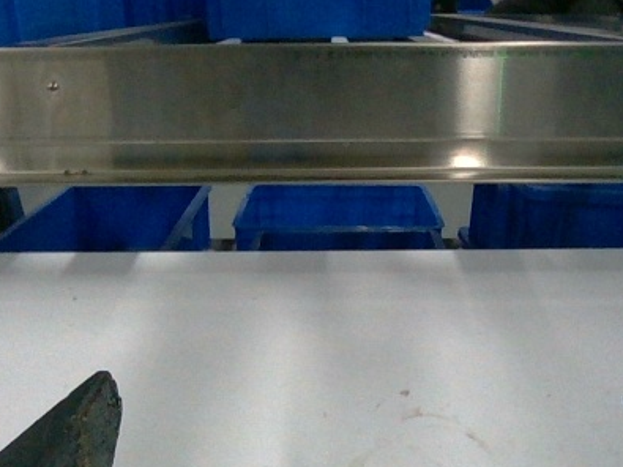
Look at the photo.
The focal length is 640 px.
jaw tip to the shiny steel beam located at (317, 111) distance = 0.370 m
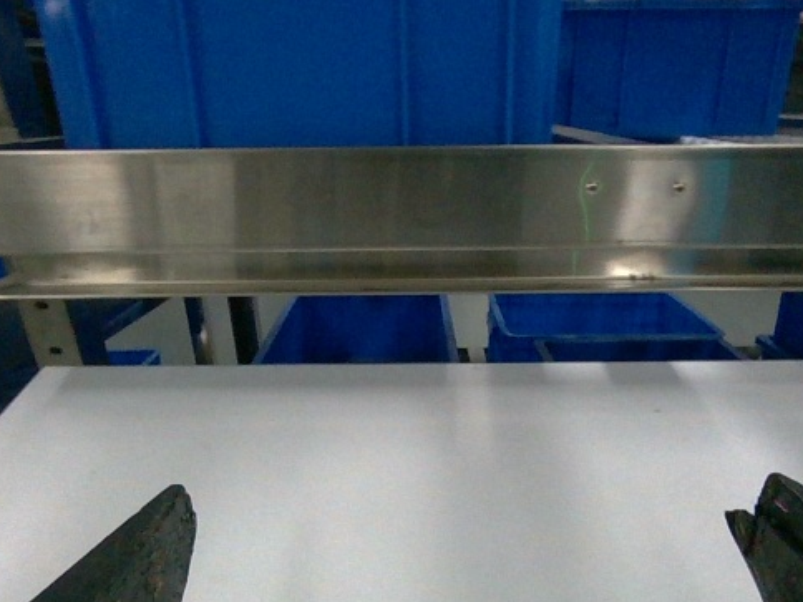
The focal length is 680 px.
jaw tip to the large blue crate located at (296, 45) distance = 0.389 m
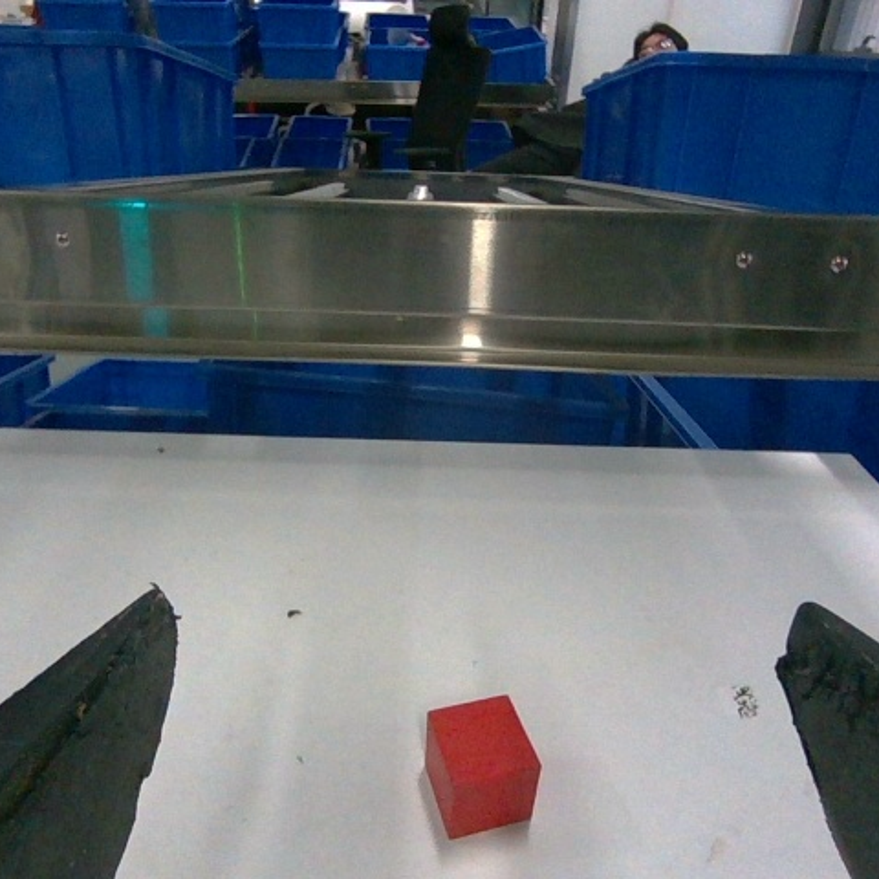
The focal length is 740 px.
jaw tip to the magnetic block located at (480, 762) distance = 0.195 m
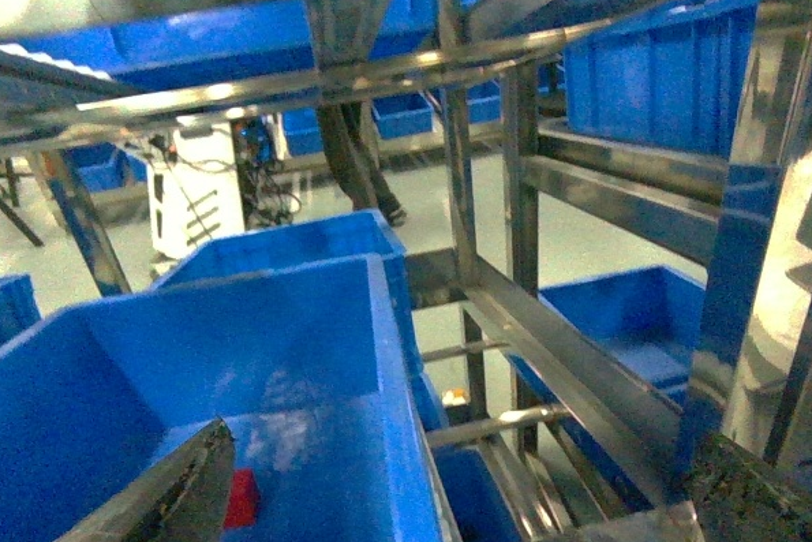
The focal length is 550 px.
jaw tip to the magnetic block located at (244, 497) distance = 0.418 m
